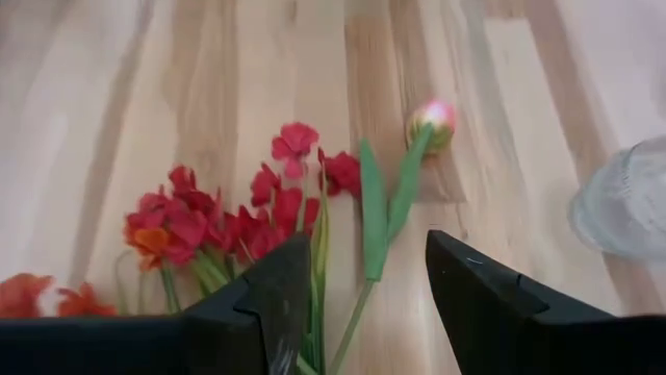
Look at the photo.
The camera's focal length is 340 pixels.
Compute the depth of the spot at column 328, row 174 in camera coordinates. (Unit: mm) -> 250 millimetres
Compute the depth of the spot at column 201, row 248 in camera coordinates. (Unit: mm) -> 205 millimetres
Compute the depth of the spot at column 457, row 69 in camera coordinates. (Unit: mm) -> 307 millimetres
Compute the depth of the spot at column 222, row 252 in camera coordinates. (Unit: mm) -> 206 millimetres
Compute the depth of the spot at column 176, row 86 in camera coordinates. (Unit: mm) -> 295 millimetres
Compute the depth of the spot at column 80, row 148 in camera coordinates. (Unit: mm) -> 269 millimetres
